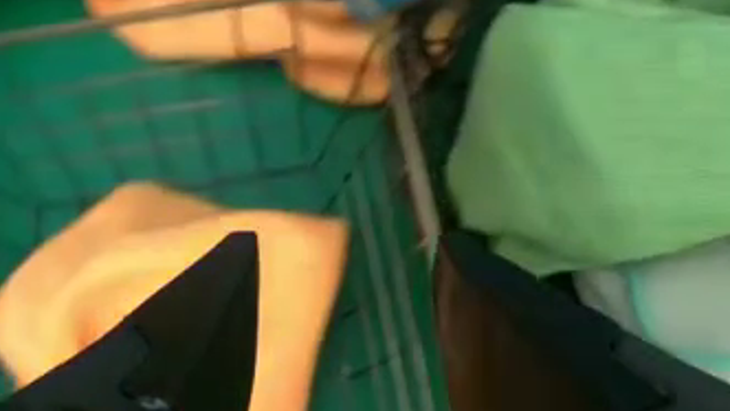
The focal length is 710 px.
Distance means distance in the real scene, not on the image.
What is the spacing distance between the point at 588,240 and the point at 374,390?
130 millimetres

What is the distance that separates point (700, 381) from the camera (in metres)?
0.068

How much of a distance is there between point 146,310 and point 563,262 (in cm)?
24.8

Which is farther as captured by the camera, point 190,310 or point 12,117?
point 12,117

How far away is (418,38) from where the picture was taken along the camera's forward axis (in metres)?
0.324

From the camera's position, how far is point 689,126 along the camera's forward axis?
270 mm

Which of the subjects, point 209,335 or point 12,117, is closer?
point 209,335

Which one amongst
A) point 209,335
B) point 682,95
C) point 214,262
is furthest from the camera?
point 682,95

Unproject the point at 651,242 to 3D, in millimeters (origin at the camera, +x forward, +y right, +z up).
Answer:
(277, 102, -13)

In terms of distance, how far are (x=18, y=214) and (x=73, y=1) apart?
0.465 feet

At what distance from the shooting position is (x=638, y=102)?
0.883 ft

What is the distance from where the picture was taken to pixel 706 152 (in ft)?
0.887

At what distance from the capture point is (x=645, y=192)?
10.68 inches

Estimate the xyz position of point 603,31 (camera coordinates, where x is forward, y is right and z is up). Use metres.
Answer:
(0.268, 0.085, 0.064)

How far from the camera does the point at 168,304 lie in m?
0.078

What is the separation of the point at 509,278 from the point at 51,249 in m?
0.270

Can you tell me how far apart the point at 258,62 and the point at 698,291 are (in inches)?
9.84

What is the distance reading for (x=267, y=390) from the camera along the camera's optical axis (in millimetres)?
283

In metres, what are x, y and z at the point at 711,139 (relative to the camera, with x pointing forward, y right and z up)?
(0.270, 0.121, 0.024)

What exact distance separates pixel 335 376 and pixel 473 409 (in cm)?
26.9

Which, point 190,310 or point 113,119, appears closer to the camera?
point 190,310

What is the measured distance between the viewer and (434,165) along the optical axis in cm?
35.2

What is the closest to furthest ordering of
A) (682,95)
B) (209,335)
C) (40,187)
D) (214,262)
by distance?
(209,335)
(214,262)
(682,95)
(40,187)
